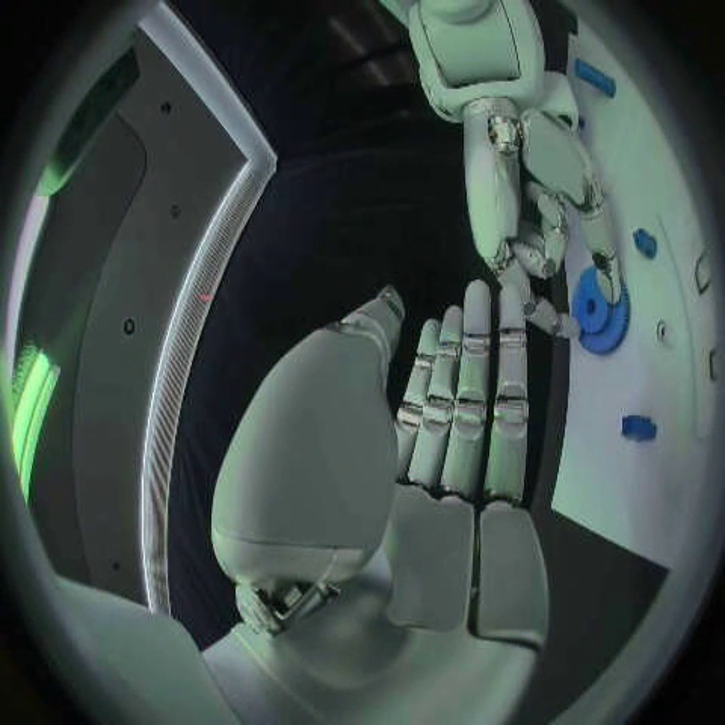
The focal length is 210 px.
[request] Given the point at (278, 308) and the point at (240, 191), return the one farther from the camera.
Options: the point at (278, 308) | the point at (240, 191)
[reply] the point at (240, 191)
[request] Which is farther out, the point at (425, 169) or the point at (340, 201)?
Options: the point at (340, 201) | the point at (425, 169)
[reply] the point at (340, 201)
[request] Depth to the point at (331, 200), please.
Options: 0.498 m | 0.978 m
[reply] 0.978 m
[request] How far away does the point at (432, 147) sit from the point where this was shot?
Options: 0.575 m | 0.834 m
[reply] 0.834 m
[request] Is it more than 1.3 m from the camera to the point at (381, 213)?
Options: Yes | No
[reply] No
